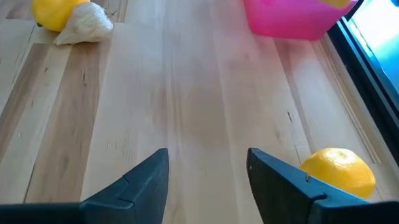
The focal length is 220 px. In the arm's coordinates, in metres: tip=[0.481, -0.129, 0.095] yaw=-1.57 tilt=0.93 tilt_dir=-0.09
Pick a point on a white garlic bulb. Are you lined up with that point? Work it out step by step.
White garlic bulb: at (84, 26)
Where the gripper would land, going straight down: (190, 201)
Error right in the image ≈ -0.124 m
Error up in the image ≈ 0.176 m
Image right, in the arm's axes = (cos(yaw), sin(yaw)) = (cos(-1.57), sin(-1.57)) = (0.001, -1.000)
Image up, in the arm's axes = (-sin(yaw), cos(yaw)) = (1.000, 0.001)
Move = error right · image right + error up · image up = -0.124 · (0.001, -1.000) + 0.176 · (1.000, 0.001) = (0.176, 0.124) m
Goal = tip + move = (0.481, -0.129) + (0.176, 0.124) = (0.657, -0.005) m
Length of the move = √(0.176² + 0.124²) = 0.215 m
Lined up (within 0.02 m)? 0.215 ≥ 0.02, so no
